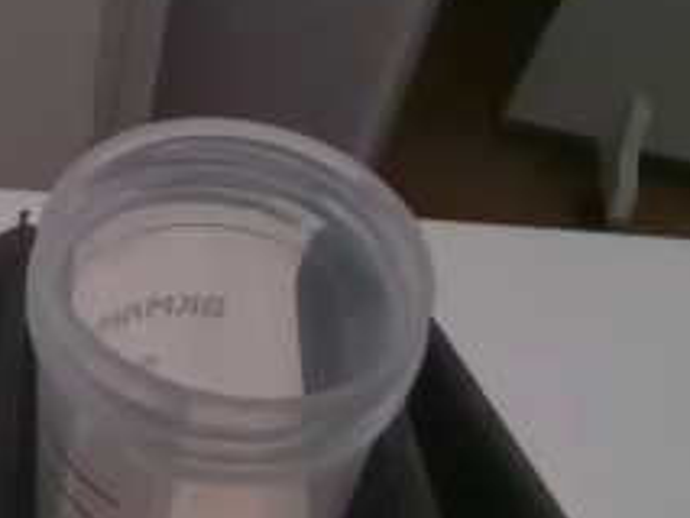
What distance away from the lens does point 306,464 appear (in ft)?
0.293

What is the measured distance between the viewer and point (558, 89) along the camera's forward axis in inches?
60.20

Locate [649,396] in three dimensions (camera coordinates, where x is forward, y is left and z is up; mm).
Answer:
(349, -89, -43)

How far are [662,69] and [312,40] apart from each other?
619mm

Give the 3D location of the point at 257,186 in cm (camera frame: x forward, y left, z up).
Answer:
(11.1, 0.9, 0.8)

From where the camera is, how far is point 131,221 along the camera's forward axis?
0.356 feet

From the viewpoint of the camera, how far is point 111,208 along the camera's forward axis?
0.106 meters

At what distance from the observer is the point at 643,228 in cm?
157.2

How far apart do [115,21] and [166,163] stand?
75.5 centimetres

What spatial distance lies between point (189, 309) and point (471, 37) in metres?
1.727

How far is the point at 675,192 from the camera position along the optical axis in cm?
164.6

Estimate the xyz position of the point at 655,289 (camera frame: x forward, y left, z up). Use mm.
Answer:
(385, -100, -11)

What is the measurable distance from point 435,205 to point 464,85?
285 millimetres

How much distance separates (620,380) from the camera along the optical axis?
1.149 ft

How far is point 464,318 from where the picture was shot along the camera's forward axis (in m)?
0.350

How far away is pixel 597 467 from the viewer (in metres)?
0.324
